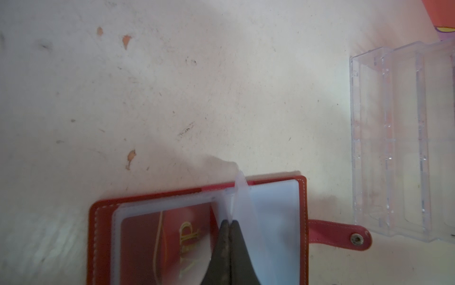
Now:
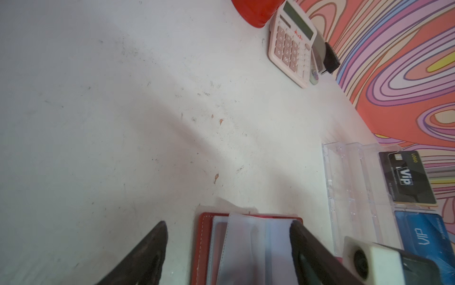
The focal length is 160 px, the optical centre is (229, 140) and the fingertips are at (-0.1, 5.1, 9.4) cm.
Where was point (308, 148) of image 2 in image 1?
[326, 68]
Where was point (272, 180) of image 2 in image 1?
[255, 137]
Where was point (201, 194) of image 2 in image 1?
[99, 193]
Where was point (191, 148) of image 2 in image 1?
[50, 112]
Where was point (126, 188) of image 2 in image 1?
out of view
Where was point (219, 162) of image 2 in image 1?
[135, 127]
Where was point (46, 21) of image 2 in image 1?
out of view
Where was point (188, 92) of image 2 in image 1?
out of view
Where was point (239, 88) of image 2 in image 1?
out of view
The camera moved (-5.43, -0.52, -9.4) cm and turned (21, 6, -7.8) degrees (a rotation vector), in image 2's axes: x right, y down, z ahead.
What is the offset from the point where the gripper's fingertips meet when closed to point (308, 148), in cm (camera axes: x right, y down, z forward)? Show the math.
Same point in image 1: (326, 68)
Lens distortion: small
Without the rotation = (326, 68) rotated by (-21, -6, 7.8) degrees = (302, 144)
Disparity in x = 302 − 308 = -6 px, too small to triangulate
Depth ≈ 29.8 cm
Right of the camera = (x − centre x) × depth ÷ focal length = (308 − 229) × 29.8 ÷ 160 = 14.7 cm
Down from the camera = (y − centre y) × depth ÷ focal length = (148 − 140) × 29.8 ÷ 160 = 1.5 cm
From the fingertips = (right, down, depth) − fingertips = (14.7, 1.5, 29.8) − (-0.1, 5.1, 9.4) = (14.8, -3.6, 20.4) cm
Is that point where the fingertips would close? no
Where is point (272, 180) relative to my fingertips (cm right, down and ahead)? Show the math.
Same point in image 1: (255, 137)
Lens distortion: small
Without the rotation = (255, 137) rotated by (-21, -6, 7.8) degrees = (235, 200)
Disparity in x = 235 − 272 = -37 px
Pixels from centre = 235 − 229 = 6 px
Depth = (focal length × move right − pixels from centre × move ahead) ÷ disparity = (160 × (-5.43) − 6 × (-9.4)) ÷ (-37) = (-868.8 − (-56.4)) ÷ (-37) = -812.4 ÷ (-37) = 22.0 cm
Right of the camera ≈ 5.8 cm
Down from the camera ≈ 5.2 cm
From the fingertips = (right, down, depth) − fingertips = (5.8, 5.2, 22.0) − (-0.1, 5.1, 9.4) = (5.9, 0.1, 12.6) cm
Is that point where the fingertips would close? no
